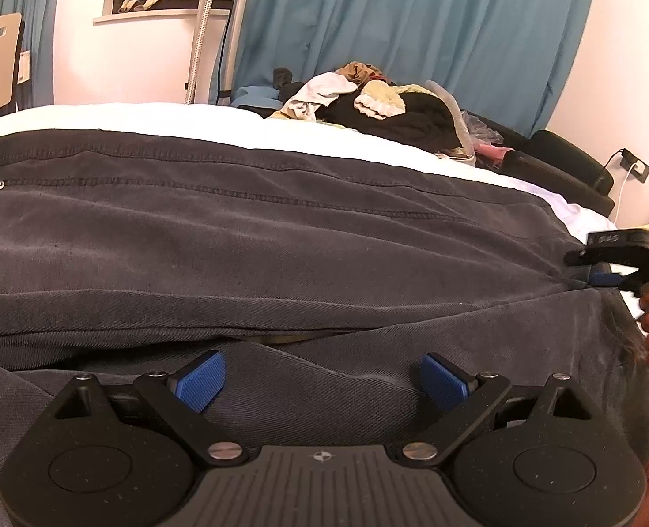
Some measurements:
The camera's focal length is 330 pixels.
Give me the depth of pixel (x=414, y=39).
Answer: 1.207 m.
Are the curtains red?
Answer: No, they are blue.
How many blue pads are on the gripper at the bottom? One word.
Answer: Two
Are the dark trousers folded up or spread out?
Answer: The dark trousers are spread out across the bed.
